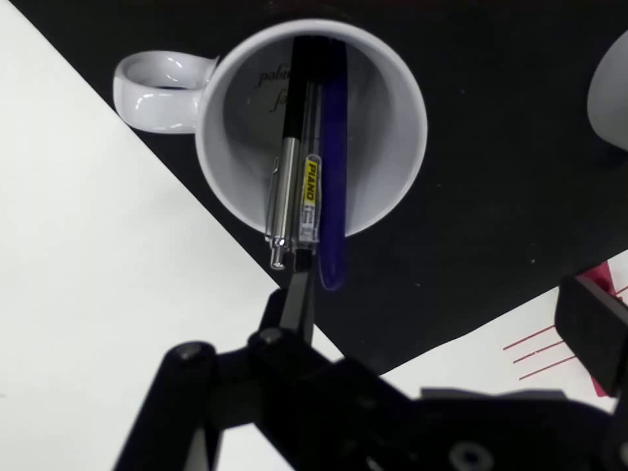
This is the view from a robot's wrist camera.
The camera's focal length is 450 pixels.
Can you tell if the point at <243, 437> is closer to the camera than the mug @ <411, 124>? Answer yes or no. No
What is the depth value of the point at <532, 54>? Roughly 0.258m
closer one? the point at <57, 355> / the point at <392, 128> The point at <392, 128>
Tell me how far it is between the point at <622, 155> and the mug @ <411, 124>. Roughly 0.214m
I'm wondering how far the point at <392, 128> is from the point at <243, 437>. Roughly 0.343m
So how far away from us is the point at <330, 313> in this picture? Roughly 0.353m
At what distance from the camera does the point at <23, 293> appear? Roughly 0.315m
